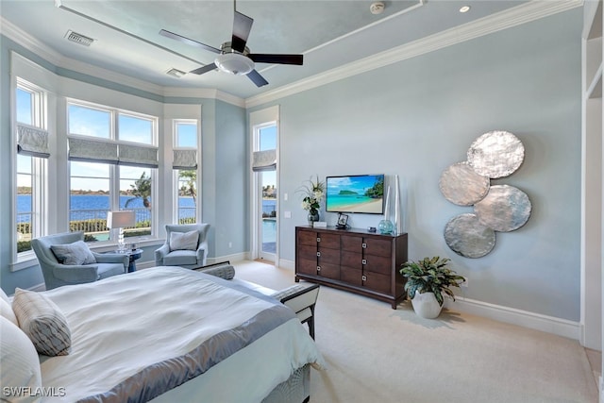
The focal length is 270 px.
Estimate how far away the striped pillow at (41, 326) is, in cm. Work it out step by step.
Opposite edges: (17, 288), (66, 354)
Actual size ≈ 40.3 cm
Size in pixels = √((66 - 17)² + (354 - 288)²) = 82 px
Depth = focal length · actual size / size in pixels = 270 · 40.3 / 82 = 132.7 cm
